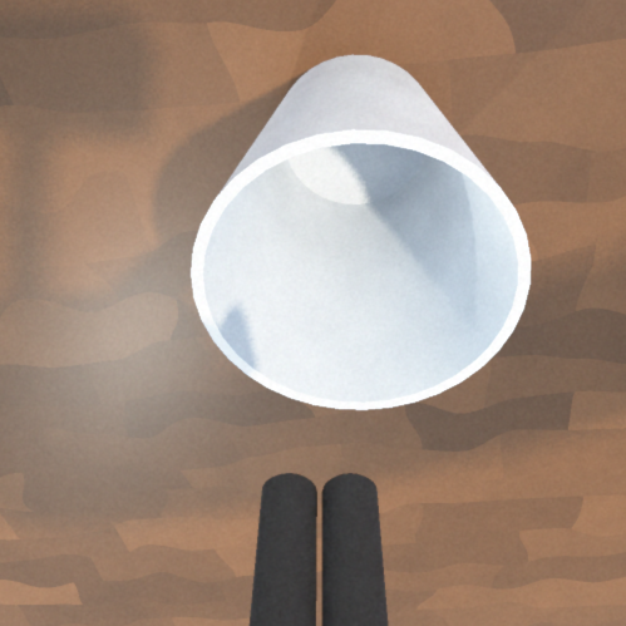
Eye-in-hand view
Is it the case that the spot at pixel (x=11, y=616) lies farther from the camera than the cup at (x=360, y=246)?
yes

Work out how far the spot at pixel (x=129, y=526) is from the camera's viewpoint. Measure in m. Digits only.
0.416

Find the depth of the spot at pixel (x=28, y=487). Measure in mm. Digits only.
396

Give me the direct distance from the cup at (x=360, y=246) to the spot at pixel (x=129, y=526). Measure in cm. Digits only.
26.8

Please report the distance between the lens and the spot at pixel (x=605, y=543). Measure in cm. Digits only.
40.8

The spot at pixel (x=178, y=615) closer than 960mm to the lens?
yes

